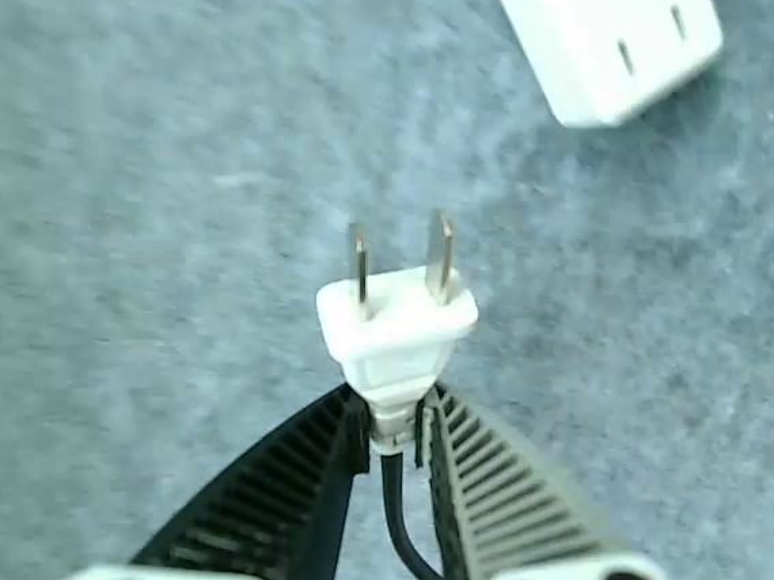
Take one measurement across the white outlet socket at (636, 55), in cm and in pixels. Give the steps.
Real size ~ 3.6 cm
Opposite edges: (526, 55), (717, 55)
Apparent size = 717 - 526 = 191 px
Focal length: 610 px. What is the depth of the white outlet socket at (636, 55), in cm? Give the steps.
Depth = focal length * real size / apparent size = 610 * 3.6 / 191 = 11.5 cm
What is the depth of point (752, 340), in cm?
16.2
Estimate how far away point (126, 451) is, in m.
0.190
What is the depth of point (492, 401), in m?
0.173
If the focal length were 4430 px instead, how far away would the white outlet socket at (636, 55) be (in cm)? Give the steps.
Depth = focal length * real size / apparent size = 4430 * 3.6 / 191 = 83.5 cm
